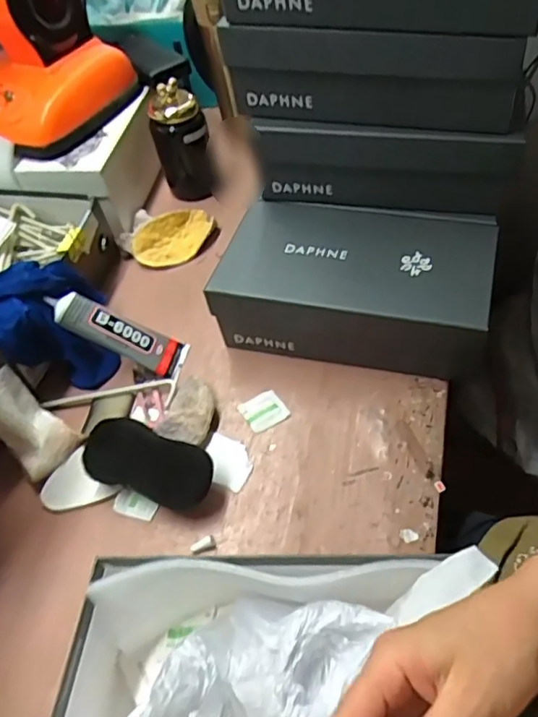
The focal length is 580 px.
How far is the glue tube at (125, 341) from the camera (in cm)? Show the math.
Opposite edges: (45, 299), (183, 364)
Actual size ≈ 17.0 cm
Size in the image = √((183 − 45)² + (364 − 299)²) = 153 px
Depth = focal length × actual size / size in the image = 580 × 17.0 / 153 = 64.4 cm
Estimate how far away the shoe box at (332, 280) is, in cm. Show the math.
Opposite edges: (204, 287), (489, 316)
Actual size ≈ 33.5 cm
Size in the image = √((489 − 204)² + (316 − 287)²) = 286 px
Depth = focal length × actual size / size in the image = 580 × 33.5 / 286 = 67.9 cm
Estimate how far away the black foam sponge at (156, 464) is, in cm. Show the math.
Opposite edges: (85, 440), (210, 488)
Actual size ≈ 13.0 cm
Size in the image = √((210 − 85)² + (488 − 440)²) = 134 px
Depth = focal length × actual size / size in the image = 580 × 13.0 / 134 = 56.3 cm
